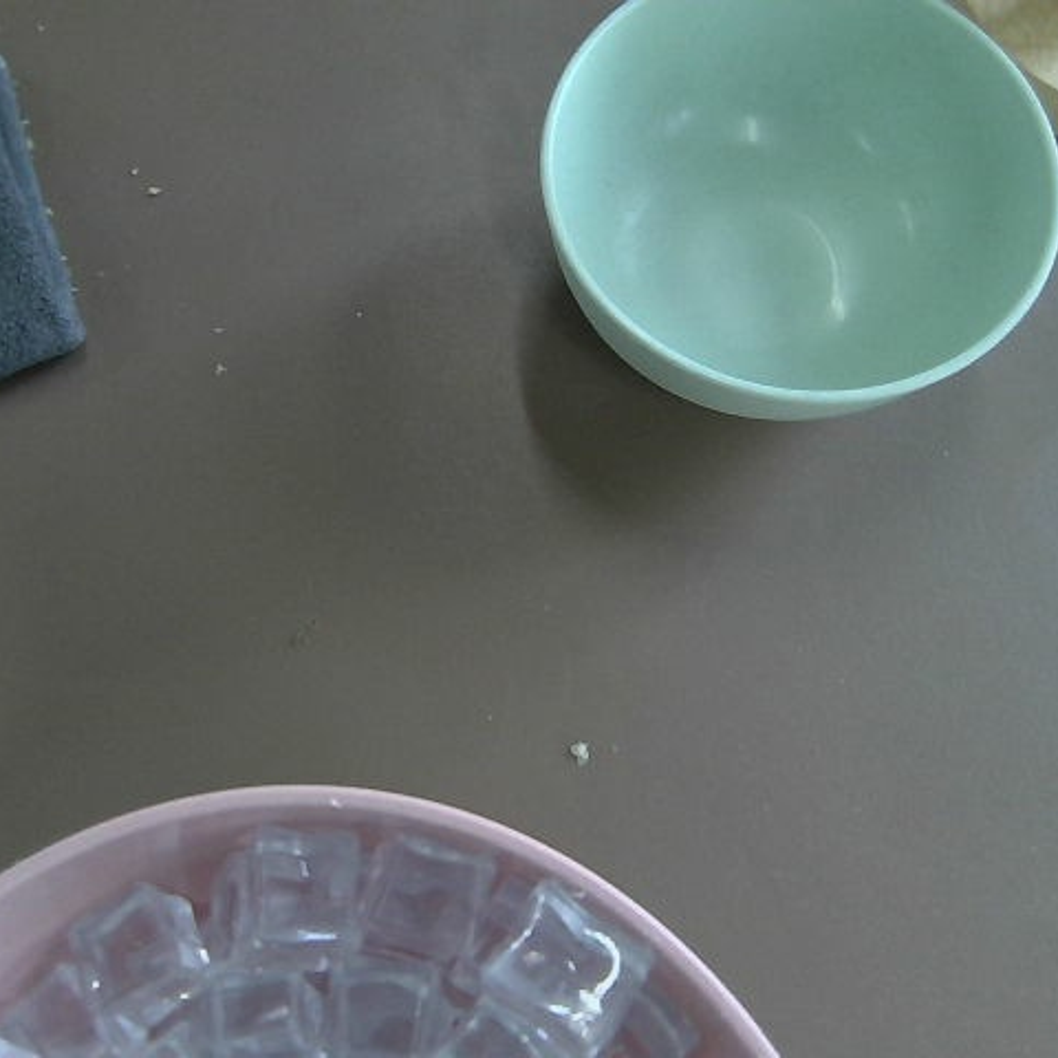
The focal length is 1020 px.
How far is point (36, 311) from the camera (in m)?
0.31
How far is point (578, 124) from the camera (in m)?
0.28
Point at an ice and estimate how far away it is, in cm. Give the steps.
Position in the image: (426, 887)
Edge pixels: (365, 885), (476, 914)
Size in the image = sqrt((476 - 365)**2 + (914 - 885)**2) = 115 px
True size ~ 2.2 cm
Distance from the camera = focal length * true size / size in the image = 1020 * 2.2 / 115 = 19.5 cm
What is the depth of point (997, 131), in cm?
27.6
